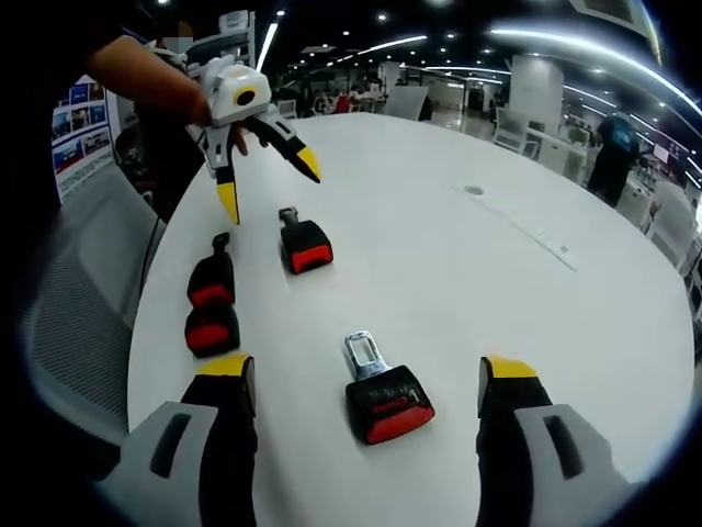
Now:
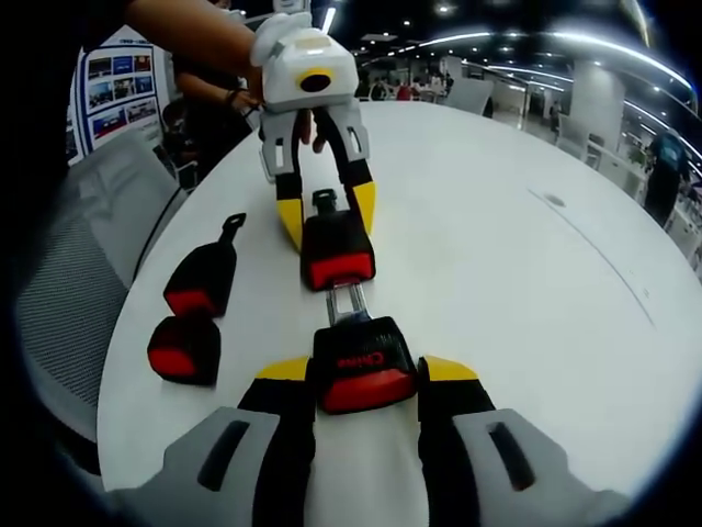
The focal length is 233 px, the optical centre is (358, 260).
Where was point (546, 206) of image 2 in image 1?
[465, 197]
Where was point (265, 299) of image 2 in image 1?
[262, 288]
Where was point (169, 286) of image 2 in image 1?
[190, 287]
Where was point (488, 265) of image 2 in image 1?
[415, 244]
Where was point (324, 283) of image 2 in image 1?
[300, 268]
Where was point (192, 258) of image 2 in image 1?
[200, 267]
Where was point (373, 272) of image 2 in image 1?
[331, 257]
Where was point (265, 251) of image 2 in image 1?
[253, 257]
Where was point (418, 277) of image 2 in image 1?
[365, 258]
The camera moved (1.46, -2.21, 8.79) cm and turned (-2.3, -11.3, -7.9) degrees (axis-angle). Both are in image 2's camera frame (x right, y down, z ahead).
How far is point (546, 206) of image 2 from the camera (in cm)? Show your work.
Same point in image 1: (465, 197)
Lens distortion: too large to triangulate
Depth ≈ 27.9 cm
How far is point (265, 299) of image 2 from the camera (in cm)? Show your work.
Same point in image 1: (262, 288)
Lens distortion: small
Corrected for the turn = (262, 288) rotated by (2.3, 11.3, 7.9) degrees = (310, 268)
Parallax in x = 310 - 265 = 45 px
Pixels from centre = 310 - 358 = -48 px
Depth = (focal length * move right - pixels from centre * move ahead) / parallax = (233 * 1.46 - (-48) * 8.79) / 45 = (340.18 - (-421.92)) / 45 = 762.1 / 45 = 16.9 cm
